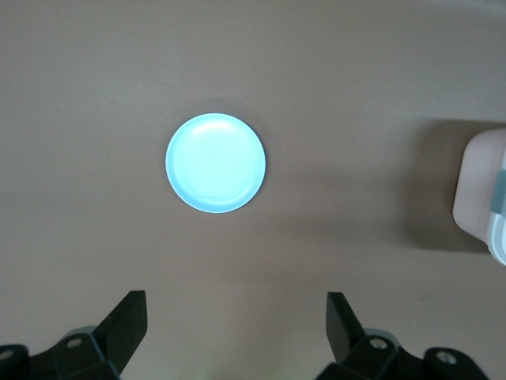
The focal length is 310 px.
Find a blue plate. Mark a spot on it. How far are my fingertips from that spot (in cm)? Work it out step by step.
Where the fingertips would meet: pixel (236, 309), depth ≈ 16.4 cm
Blue plate: pixel (215, 162), depth ≈ 58.6 cm
Forward = object depth - fingertip depth = 58.6 - 16.4 = 42.2 cm
Right of the fingertips ≈ -6.6 cm
Down from the fingertips ≈ -12.1 cm
Distance = sqrt(forward^2 + right^2 + down^2) = sqrt(42.2^2 + (-6.6)^2 + (-12.1)^2) = 44.4 cm
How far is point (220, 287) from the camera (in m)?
0.638
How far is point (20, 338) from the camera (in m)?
0.664
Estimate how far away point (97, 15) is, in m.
0.543
